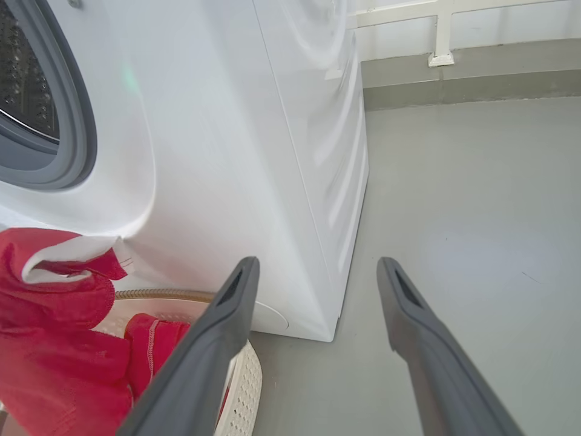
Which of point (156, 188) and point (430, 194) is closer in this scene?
point (156, 188)

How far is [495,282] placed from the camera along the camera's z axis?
1.552 feet

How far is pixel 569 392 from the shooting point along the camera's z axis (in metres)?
0.334

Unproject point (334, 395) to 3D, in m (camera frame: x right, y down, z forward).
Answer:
(0.063, 0.259, 0.409)

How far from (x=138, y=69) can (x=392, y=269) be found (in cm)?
20.3

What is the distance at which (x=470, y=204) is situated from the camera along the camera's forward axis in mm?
615

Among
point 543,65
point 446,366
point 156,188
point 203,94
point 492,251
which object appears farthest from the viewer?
point 543,65

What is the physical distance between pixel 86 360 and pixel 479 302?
0.545 meters

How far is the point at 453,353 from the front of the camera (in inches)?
2.51

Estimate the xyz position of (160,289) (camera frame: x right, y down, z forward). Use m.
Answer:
(-0.193, 0.106, 0.440)

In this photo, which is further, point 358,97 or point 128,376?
point 358,97

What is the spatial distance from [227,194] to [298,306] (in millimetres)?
187

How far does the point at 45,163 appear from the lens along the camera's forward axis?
371 millimetres

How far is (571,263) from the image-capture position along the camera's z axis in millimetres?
461

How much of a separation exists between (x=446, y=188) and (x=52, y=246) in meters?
0.702

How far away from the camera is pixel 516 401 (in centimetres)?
34.5

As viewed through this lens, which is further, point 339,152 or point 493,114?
point 493,114

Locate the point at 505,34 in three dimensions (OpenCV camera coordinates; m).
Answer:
(0.749, -0.646, 1.016)

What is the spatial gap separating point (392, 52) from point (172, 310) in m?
1.158

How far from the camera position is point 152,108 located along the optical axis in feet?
0.721

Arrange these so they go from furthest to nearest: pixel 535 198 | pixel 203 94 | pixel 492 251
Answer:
pixel 535 198 > pixel 492 251 > pixel 203 94

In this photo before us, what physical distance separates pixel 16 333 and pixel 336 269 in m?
0.369

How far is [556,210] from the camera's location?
54.5cm
